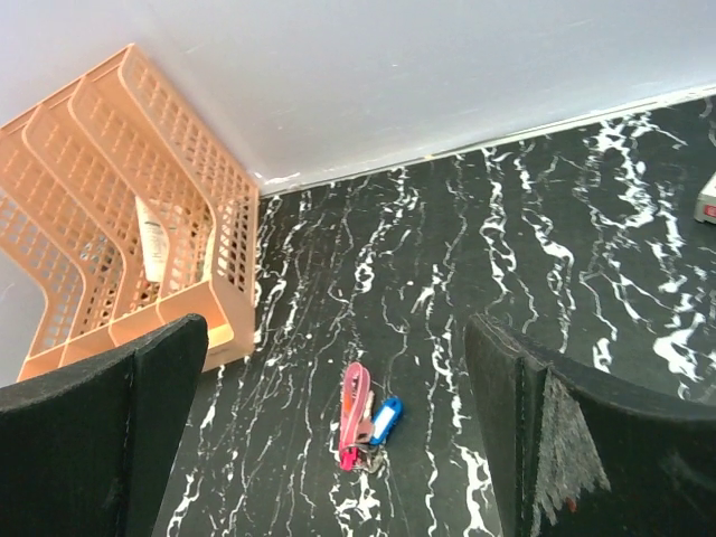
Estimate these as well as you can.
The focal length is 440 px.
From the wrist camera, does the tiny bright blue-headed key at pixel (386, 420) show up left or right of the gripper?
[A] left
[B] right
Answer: [B] right
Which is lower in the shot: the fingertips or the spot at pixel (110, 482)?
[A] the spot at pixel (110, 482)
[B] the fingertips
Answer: [A] the spot at pixel (110, 482)
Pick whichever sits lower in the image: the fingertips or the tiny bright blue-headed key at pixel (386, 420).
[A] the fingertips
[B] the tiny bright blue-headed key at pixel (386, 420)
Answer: [B] the tiny bright blue-headed key at pixel (386, 420)
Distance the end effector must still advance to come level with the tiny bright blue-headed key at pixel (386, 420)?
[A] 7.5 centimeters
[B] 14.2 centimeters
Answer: [A] 7.5 centimeters
